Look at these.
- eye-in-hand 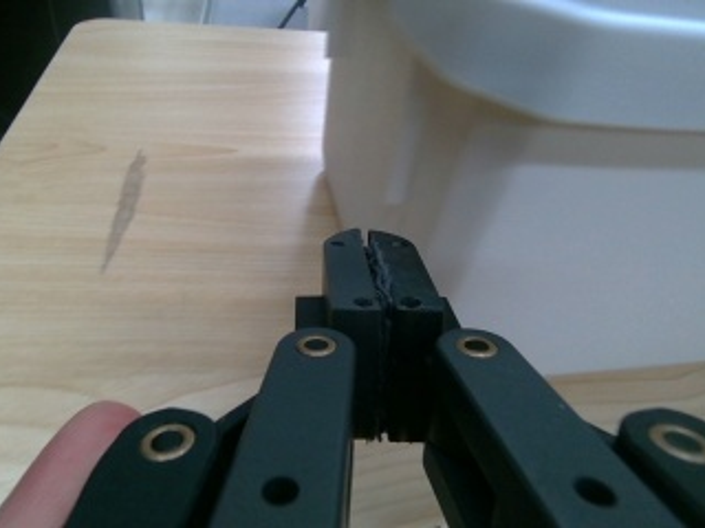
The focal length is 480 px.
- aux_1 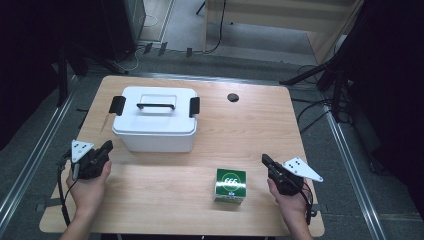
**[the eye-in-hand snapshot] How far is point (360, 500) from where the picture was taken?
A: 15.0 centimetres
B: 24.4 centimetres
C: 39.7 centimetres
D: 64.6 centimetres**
A

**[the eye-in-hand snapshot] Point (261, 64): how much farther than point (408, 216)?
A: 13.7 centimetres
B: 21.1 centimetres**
B

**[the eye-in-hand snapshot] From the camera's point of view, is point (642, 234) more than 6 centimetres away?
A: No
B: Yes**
B

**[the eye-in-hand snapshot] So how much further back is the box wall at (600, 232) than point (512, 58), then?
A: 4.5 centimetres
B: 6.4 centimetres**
A

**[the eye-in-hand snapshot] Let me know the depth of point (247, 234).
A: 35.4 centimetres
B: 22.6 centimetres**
B

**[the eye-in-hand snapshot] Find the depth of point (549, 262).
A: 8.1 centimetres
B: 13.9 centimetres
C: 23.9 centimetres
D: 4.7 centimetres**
B

